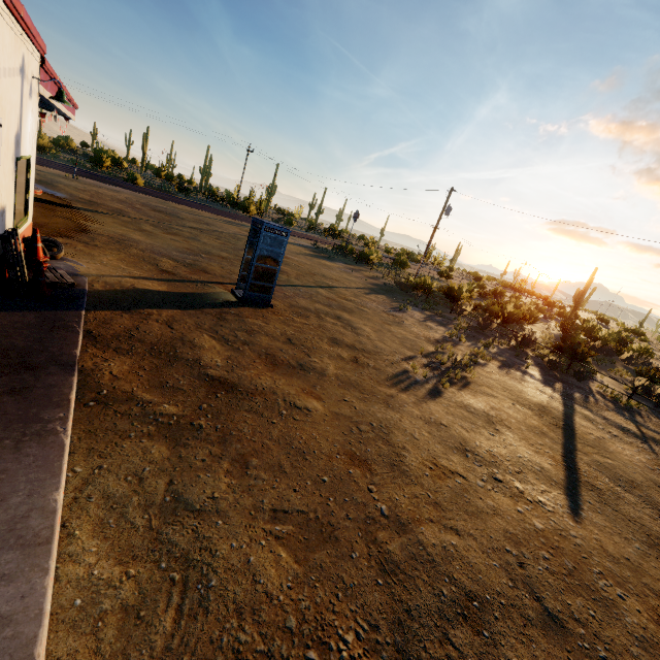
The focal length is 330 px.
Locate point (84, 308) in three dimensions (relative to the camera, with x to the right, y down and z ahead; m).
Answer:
(-5.31, -0.46, 7.13)

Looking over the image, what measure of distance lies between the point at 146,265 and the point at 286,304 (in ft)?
16.4

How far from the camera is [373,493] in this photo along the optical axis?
4781 millimetres

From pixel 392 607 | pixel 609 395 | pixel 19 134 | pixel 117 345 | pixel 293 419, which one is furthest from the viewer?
pixel 609 395

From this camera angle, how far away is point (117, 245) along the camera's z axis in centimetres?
1259

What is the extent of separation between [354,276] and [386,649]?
74.3 feet

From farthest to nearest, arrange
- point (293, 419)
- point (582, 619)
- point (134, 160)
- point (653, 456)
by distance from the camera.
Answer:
1. point (134, 160)
2. point (653, 456)
3. point (293, 419)
4. point (582, 619)

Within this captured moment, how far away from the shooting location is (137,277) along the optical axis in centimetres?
997

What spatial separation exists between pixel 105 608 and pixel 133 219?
66.7ft

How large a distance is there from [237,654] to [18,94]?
9641 mm

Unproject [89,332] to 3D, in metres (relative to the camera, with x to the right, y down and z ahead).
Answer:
(-4.64, 0.05, 6.36)

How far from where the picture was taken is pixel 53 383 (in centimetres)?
475

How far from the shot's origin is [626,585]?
4.72m

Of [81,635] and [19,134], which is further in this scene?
[19,134]

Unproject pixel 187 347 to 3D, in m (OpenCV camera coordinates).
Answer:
(-3.05, 0.36, 7.05)

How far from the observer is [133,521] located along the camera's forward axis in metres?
3.39

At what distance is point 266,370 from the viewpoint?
7242 mm

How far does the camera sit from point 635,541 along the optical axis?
5.79 metres

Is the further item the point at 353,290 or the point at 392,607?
the point at 353,290

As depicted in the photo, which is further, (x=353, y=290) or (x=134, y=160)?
(x=134, y=160)

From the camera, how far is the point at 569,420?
35.1ft

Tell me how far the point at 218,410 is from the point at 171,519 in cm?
200

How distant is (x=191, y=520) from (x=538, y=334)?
101 feet
